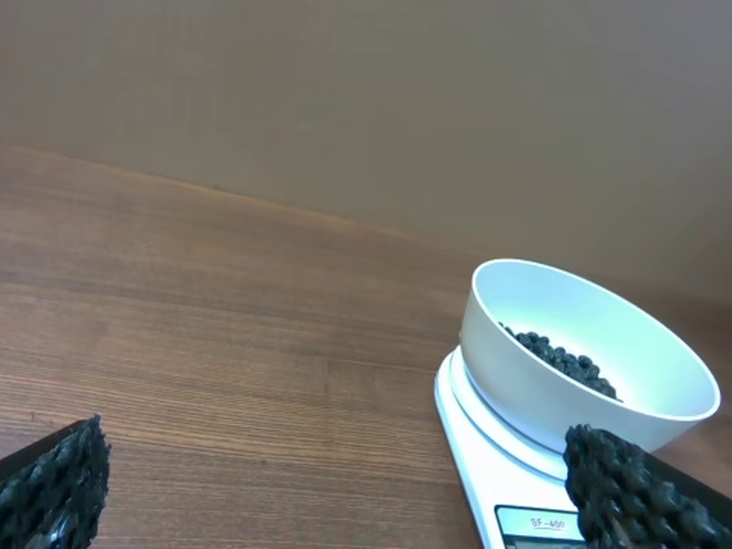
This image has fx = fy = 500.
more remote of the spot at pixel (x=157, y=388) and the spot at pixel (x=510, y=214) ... spot at pixel (x=510, y=214)
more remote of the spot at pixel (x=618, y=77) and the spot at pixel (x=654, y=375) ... spot at pixel (x=618, y=77)
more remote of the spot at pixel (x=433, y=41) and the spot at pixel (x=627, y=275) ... spot at pixel (x=627, y=275)
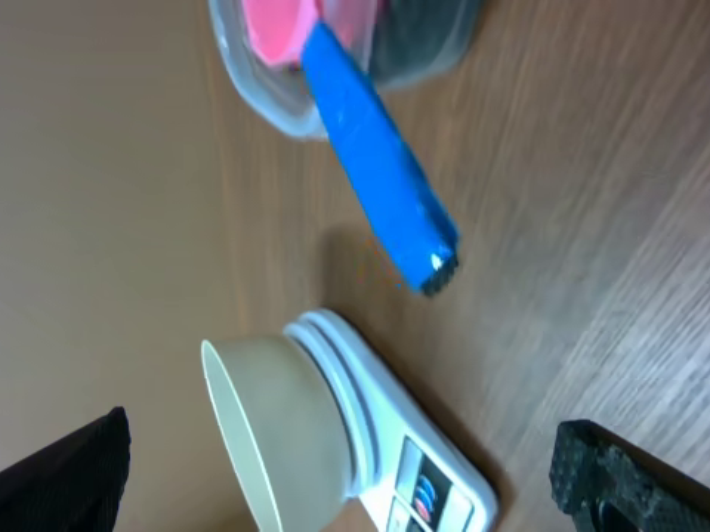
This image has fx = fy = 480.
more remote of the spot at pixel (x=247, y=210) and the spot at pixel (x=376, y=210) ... spot at pixel (x=247, y=210)
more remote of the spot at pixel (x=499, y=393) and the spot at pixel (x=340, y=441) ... spot at pixel (x=340, y=441)
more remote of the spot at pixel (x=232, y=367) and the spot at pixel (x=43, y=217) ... spot at pixel (x=43, y=217)
